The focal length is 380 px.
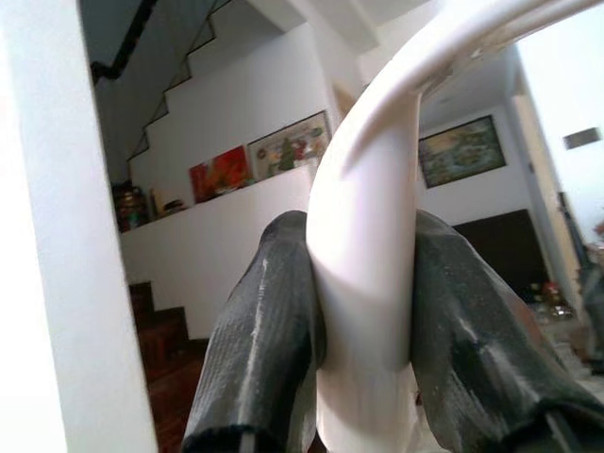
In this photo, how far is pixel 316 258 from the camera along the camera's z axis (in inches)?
2.71

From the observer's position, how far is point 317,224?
0.069 m

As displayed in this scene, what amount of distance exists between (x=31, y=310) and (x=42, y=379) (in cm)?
10.2

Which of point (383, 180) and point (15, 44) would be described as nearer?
point (383, 180)

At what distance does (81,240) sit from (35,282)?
0.100 meters

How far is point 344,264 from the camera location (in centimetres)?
6.7

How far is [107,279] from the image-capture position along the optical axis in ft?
2.204

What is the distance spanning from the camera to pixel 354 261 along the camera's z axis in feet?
0.218

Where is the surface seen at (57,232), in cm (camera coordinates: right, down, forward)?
(-40.2, 1.9, 62.0)

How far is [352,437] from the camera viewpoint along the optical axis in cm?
8.1

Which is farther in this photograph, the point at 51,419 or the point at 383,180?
the point at 51,419

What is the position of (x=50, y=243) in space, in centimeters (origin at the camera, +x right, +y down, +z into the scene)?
(-40.5, 3.7, 60.8)

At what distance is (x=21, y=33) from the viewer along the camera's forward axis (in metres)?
0.651

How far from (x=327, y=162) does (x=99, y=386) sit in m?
0.696

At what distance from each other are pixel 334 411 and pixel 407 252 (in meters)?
0.039

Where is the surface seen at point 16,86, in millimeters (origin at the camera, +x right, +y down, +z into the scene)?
(-469, -219, 622)

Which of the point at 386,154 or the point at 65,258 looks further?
the point at 65,258

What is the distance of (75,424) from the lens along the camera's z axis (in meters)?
0.572

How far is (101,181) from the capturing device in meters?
0.712

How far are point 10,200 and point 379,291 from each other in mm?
723
